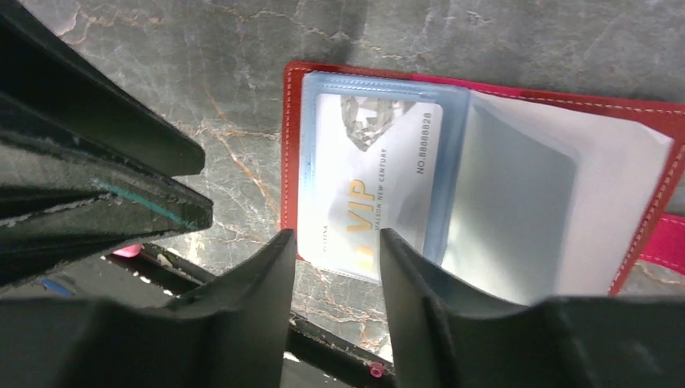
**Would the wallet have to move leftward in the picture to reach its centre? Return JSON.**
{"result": "yes"}

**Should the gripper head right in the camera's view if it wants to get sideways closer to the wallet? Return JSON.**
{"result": "yes"}

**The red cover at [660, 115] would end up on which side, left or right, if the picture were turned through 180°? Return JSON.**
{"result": "left"}

